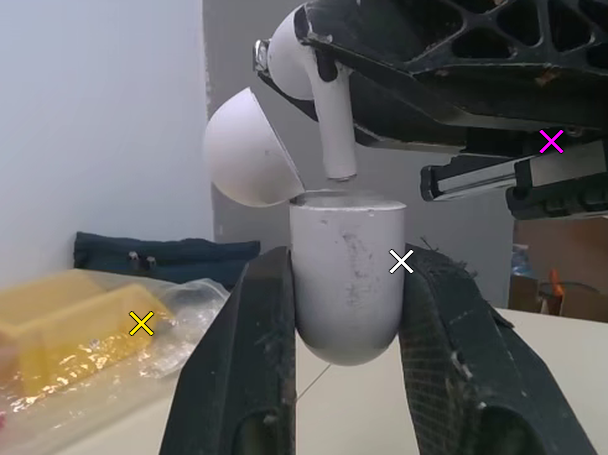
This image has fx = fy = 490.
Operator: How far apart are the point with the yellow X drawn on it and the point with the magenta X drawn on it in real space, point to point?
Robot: 48.1 centimeters
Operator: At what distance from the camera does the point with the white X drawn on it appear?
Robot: 8.4 centimeters
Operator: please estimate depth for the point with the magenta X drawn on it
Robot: 10.9 centimeters
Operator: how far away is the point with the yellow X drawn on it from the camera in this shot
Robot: 51.3 centimeters
